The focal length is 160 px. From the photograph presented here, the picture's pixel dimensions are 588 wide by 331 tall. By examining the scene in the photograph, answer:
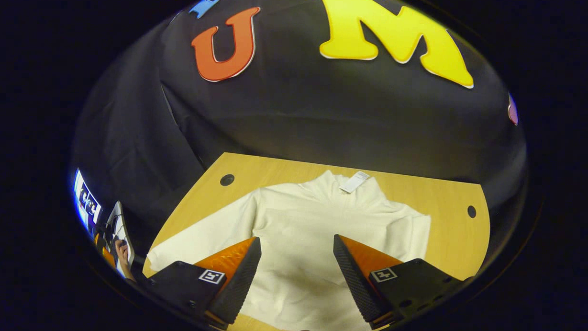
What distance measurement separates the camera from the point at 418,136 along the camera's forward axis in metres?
0.289

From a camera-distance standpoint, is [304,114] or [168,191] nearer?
[304,114]

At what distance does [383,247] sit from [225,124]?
64.4 cm

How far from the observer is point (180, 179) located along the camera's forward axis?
27.46 inches

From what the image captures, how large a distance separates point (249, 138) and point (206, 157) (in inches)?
15.25

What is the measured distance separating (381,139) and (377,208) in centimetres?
20.0

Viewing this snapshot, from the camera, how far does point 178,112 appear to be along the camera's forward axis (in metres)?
0.562

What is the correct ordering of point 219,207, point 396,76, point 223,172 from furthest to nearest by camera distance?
point 223,172, point 219,207, point 396,76

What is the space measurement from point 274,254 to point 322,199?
0.618 feet

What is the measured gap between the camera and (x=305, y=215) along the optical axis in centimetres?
33.8

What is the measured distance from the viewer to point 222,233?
0.325 meters

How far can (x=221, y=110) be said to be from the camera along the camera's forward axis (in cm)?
47.4

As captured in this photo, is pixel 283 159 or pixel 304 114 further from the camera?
pixel 283 159

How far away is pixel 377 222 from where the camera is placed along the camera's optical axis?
0.289 metres

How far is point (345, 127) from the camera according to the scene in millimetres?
368

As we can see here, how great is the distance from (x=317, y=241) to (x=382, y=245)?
144 mm

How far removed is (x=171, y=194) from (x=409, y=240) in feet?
3.519

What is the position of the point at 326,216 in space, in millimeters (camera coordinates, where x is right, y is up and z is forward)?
(74, -132, 329)

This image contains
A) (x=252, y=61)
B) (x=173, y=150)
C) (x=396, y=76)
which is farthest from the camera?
(x=173, y=150)

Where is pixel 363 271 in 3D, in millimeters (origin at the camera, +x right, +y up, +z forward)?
(45, -79, 70)

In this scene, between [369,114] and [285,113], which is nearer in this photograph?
[369,114]

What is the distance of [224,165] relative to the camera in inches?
21.90

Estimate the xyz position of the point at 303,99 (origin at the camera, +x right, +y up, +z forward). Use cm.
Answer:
(2.2, 18.8, 35.2)
